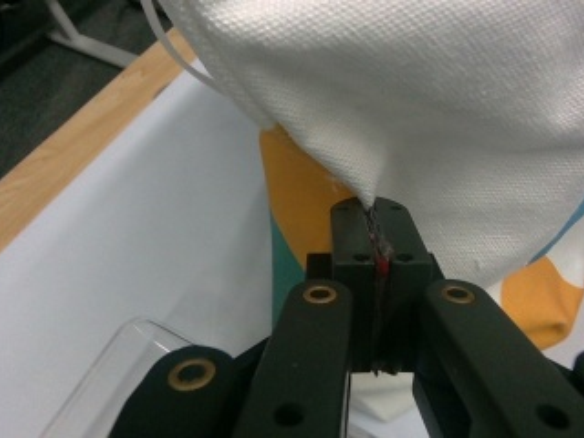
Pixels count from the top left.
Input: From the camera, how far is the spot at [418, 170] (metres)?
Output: 0.117 metres or so.
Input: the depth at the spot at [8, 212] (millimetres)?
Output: About 362 millimetres.
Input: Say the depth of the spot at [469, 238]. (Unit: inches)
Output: That's 5.1 inches.
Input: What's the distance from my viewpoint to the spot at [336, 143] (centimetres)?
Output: Depth: 10.1 centimetres.
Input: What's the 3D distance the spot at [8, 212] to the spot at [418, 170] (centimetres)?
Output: About 37.4 centimetres, straight-line.
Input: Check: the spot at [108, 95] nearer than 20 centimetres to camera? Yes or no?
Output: no
